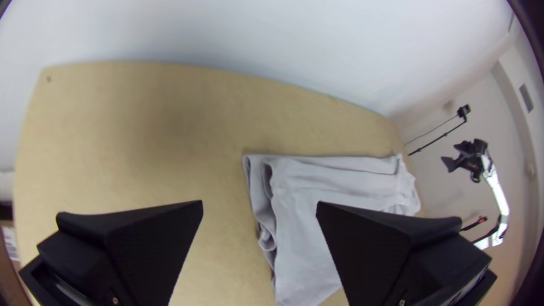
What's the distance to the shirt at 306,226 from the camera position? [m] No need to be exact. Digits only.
0.24
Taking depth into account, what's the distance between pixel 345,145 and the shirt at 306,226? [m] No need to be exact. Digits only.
0.24
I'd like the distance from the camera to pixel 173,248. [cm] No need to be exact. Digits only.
7
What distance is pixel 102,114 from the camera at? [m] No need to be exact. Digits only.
0.16
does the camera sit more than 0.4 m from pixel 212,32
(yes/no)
no
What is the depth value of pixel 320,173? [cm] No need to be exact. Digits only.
29
